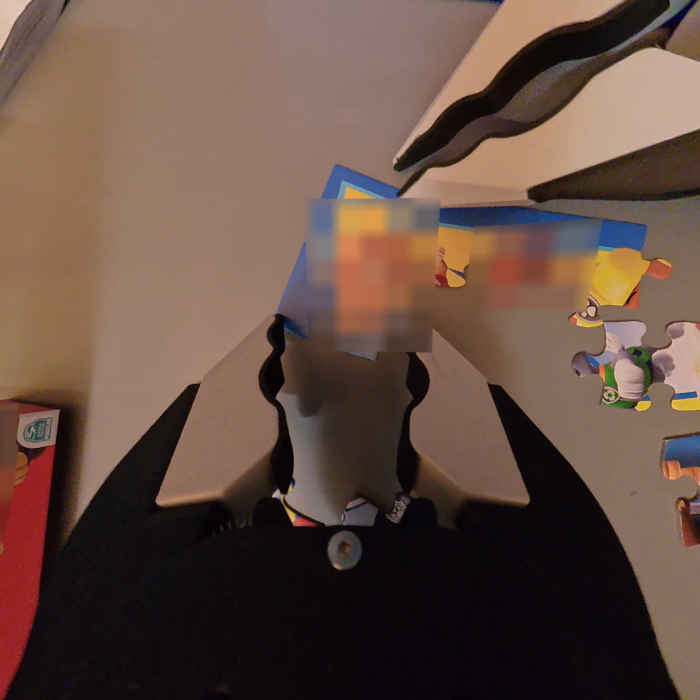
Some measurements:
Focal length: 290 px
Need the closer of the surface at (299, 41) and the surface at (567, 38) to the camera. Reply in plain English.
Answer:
The surface at (567, 38) is closer.
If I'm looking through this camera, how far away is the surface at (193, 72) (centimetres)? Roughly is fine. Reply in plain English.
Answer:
Depth: 15 centimetres.
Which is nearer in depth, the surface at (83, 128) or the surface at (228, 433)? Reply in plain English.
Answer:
The surface at (228, 433) is the nearer one.
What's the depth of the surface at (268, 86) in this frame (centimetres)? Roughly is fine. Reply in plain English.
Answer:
Estimated at 15 centimetres.
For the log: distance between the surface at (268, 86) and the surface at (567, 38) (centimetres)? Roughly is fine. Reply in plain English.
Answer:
About 13 centimetres, straight-line.
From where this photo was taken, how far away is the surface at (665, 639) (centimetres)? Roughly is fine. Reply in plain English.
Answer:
The camera is 15 centimetres from the surface at (665, 639).
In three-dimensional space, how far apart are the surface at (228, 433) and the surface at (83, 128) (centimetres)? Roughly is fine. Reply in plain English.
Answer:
About 19 centimetres.
